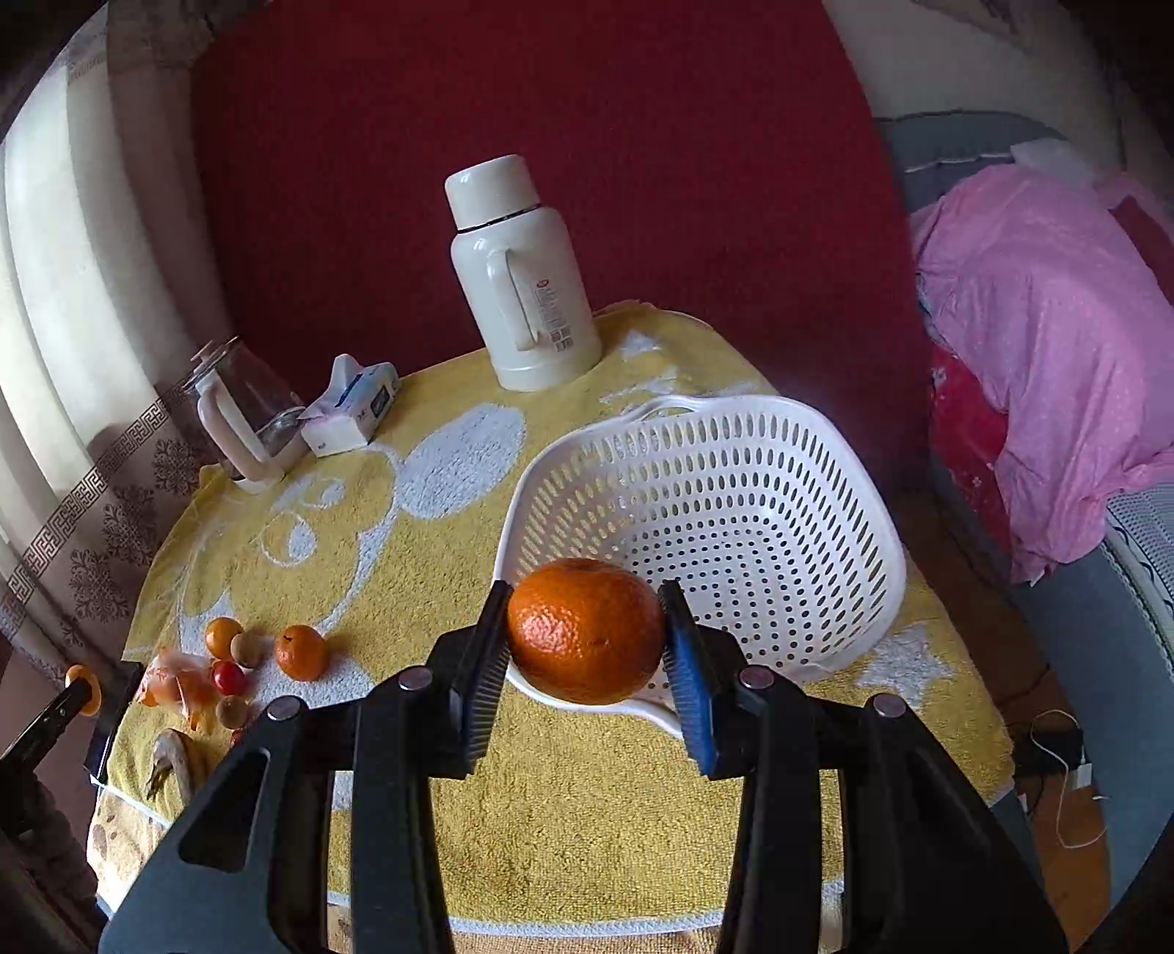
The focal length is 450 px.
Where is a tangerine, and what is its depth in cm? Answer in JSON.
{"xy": [585, 621], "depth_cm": 9.4}
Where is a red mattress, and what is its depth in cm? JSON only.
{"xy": [706, 150], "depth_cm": 75.3}
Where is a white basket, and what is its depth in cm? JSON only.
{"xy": [748, 501], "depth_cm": 25.4}
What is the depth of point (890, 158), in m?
0.81
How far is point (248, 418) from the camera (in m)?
0.46
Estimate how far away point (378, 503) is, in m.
0.39
